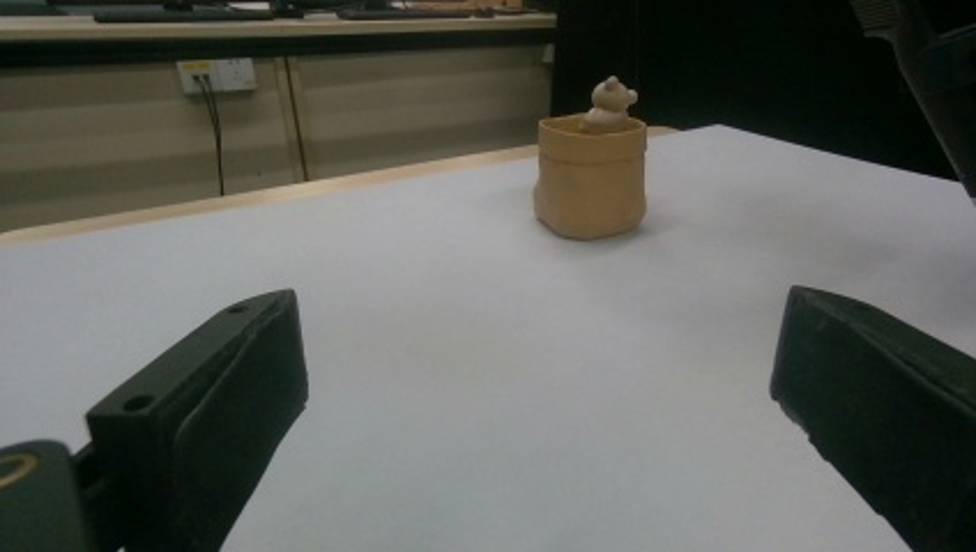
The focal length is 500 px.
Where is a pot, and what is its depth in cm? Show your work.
Pixel: (590, 178)
Edges: (539, 177), (643, 177)
Apparent size = 643 - 539 = 104 px
Real size ~ 7.4 cm
Depth = focal length * real size / apparent size = 500 * 7.4 / 104 = 35.6 cm
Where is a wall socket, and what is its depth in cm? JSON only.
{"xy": [217, 77], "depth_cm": 125.4}
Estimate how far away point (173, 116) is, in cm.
125.7
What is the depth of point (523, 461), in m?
0.199
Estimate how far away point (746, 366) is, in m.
0.249
